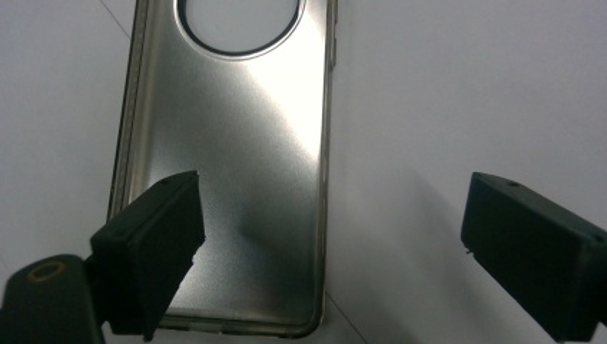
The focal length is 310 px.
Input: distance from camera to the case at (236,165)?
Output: 119 mm.
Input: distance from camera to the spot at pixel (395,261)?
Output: 109 mm.
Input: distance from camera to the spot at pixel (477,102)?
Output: 117 mm.
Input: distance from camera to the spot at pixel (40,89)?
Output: 131 mm.
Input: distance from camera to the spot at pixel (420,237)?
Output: 110 mm.
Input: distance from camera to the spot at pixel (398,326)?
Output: 105 mm.
